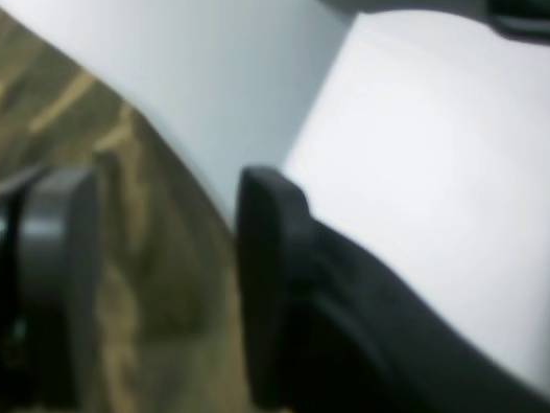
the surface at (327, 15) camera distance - 25.7 cm
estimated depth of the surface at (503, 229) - 21.2 cm
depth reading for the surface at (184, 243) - 22.0 cm
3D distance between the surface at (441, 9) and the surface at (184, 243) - 13.9 cm
